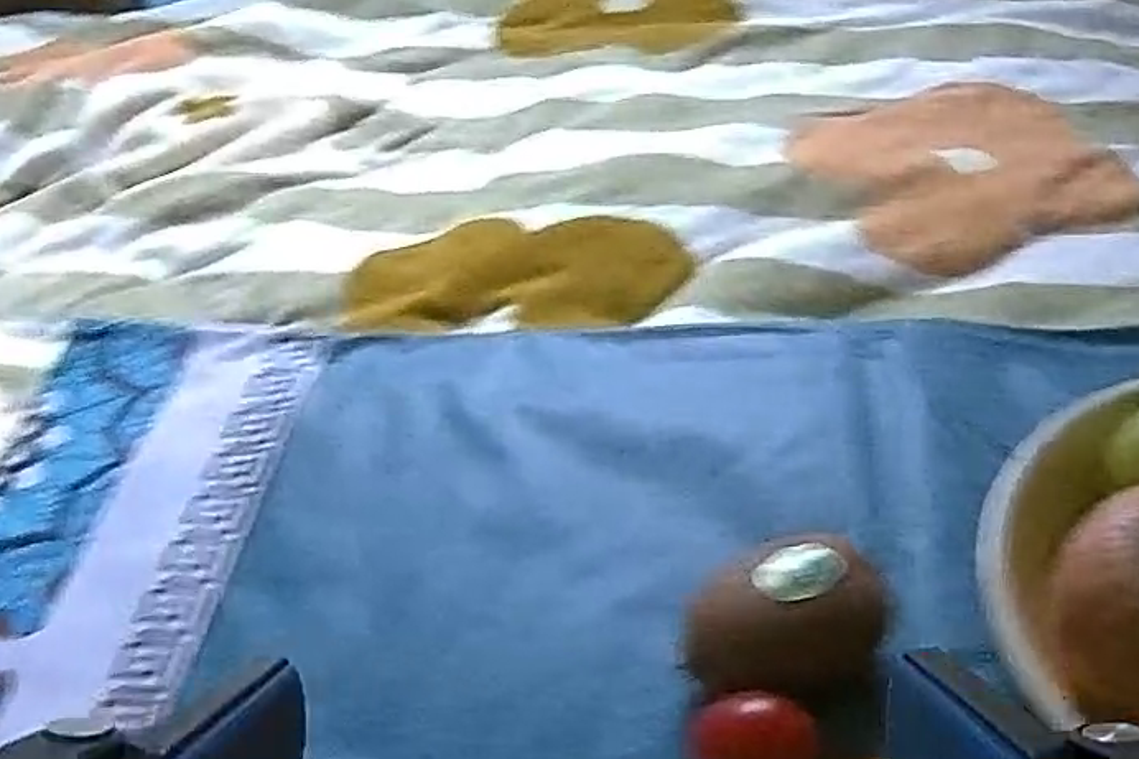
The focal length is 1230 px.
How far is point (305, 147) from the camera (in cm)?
110.6
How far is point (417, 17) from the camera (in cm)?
131.7
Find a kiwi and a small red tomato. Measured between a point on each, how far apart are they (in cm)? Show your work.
Kiwi: at (785, 611), depth ≈ 34.3 cm
Small red tomato: at (753, 743), depth ≈ 32.4 cm
Gap across the image ≈ 3.5 cm
Depth gap = 34.3 - 32.4 = 1.9 cm
Distance = sqrt(gap across the image^2 + depth gap^2) = sqrt(3.5^2 + 1.9^2) = 4.0 cm
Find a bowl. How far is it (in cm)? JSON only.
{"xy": [1013, 558], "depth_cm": 35.5}
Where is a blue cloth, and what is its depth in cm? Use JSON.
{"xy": [519, 509], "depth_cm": 43.8}
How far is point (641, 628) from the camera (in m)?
0.389
